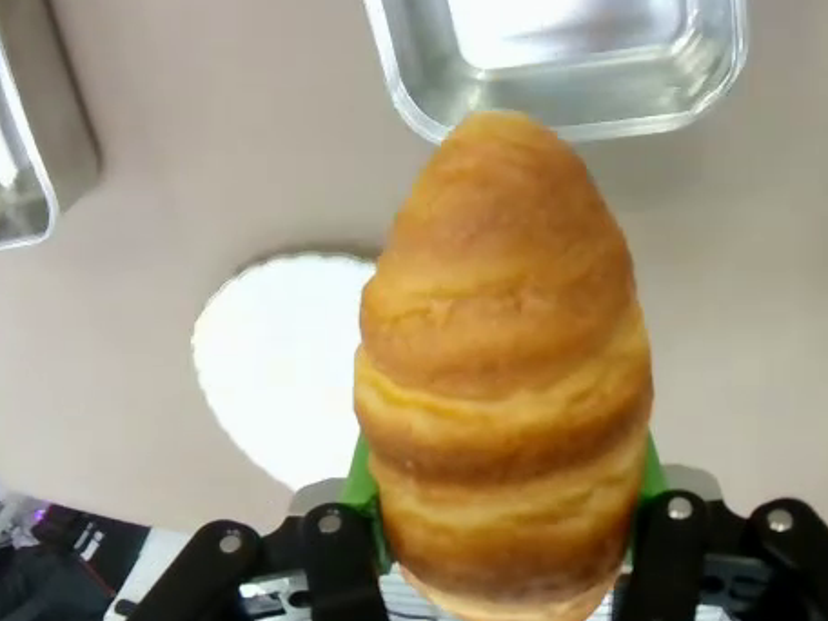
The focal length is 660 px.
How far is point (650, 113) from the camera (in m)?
0.222
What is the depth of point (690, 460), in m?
0.382
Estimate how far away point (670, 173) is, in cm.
28.9
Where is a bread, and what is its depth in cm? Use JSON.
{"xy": [505, 353], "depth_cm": 9.2}
